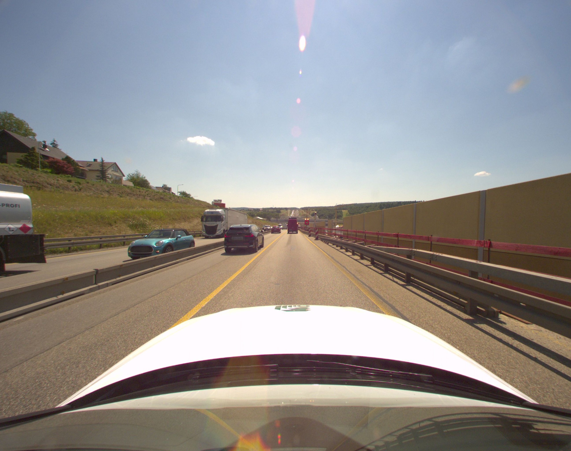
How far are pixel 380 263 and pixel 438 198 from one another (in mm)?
6938

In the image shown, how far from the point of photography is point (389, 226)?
57.9 feet

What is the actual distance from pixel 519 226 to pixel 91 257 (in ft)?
60.9

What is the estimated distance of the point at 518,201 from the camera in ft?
24.8

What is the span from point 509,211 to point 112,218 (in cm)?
3085

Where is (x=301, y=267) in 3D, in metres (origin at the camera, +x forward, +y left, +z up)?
(7.58, -0.41, -1.53)

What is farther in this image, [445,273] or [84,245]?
[84,245]

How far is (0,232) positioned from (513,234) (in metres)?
16.9

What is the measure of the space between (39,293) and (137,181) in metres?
93.1

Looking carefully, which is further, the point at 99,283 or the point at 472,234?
the point at 472,234

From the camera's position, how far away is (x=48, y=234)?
8190 millimetres

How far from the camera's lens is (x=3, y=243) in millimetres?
6730

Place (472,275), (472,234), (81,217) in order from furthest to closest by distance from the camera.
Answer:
1. (81,217)
2. (472,234)
3. (472,275)

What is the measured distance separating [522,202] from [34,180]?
173ft

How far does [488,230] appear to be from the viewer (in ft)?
28.5

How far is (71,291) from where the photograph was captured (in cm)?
469

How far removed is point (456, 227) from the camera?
10.4 m

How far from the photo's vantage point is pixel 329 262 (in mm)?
8631

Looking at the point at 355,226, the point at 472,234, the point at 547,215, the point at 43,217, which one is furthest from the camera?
the point at 355,226

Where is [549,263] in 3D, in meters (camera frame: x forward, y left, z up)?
(6.62, -8.06, -1.22)

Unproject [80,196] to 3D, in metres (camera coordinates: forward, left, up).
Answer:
(36.56, 35.75, 4.77)

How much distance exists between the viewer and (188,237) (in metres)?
12.3
